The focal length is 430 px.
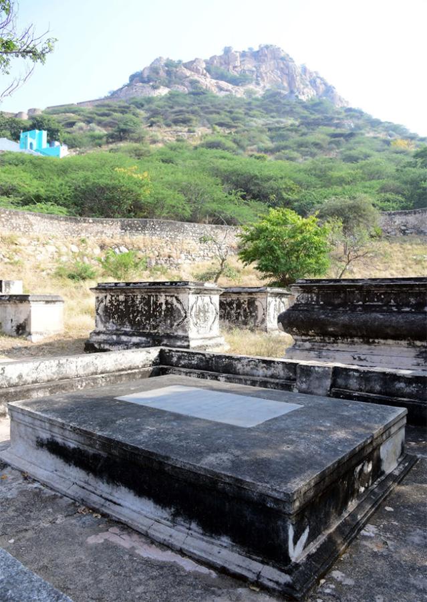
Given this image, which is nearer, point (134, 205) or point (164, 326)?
point (164, 326)

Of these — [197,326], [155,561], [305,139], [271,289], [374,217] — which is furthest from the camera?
[305,139]

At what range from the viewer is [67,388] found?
11.3 ft

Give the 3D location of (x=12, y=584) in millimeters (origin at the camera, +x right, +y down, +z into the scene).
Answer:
(-474, 666, 1022)

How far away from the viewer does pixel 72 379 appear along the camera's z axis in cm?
349

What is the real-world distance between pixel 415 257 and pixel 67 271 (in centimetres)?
1719

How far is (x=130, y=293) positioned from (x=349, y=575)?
5.24 meters

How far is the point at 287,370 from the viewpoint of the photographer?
345 cm

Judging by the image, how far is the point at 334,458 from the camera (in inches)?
66.0

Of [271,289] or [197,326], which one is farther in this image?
[271,289]

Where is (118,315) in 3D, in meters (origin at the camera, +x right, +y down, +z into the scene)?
(-1.42, 0.21, 6.48)

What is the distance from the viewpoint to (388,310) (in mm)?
3902

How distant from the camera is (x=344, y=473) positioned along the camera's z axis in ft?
5.77

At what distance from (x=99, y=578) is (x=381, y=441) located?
1424mm

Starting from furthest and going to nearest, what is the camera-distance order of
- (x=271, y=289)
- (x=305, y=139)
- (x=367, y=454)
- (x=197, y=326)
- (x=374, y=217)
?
(x=305, y=139) → (x=374, y=217) → (x=271, y=289) → (x=197, y=326) → (x=367, y=454)

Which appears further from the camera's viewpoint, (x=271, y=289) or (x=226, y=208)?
(x=226, y=208)

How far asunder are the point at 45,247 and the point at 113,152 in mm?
29376

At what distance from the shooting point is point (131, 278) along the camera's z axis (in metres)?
17.0

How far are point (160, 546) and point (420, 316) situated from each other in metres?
2.95

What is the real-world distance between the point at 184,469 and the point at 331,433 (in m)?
0.76

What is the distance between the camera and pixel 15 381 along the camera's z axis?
3270 millimetres

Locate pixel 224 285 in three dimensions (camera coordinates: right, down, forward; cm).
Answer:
(49, -68, 1888)

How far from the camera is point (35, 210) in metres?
23.9
